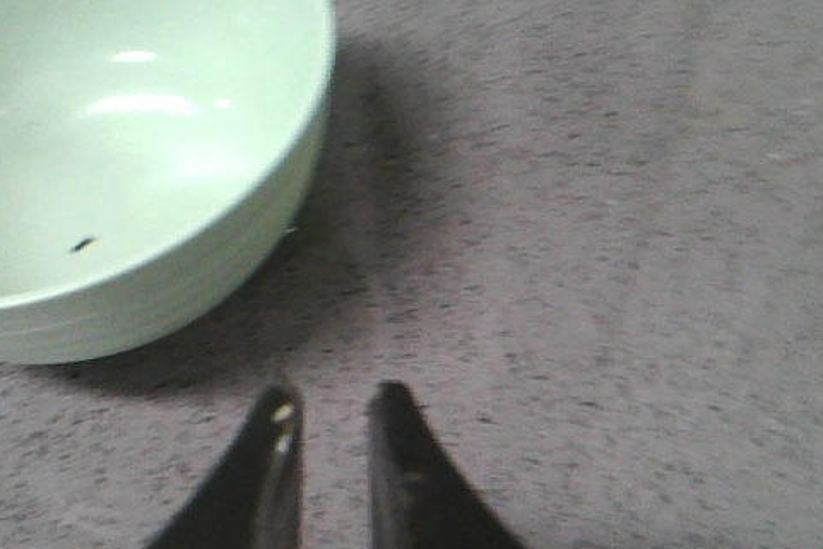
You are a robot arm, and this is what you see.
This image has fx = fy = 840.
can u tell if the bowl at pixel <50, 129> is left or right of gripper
Left.
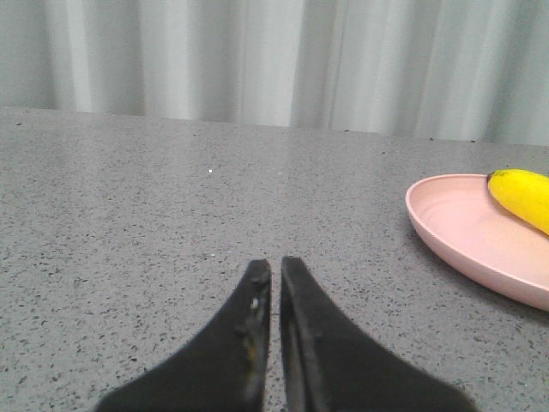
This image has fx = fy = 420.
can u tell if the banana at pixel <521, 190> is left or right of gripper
Right.
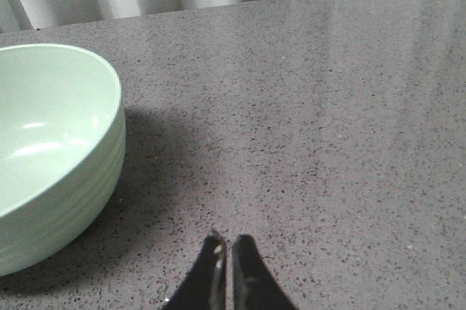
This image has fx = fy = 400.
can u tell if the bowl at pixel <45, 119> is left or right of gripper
Left.
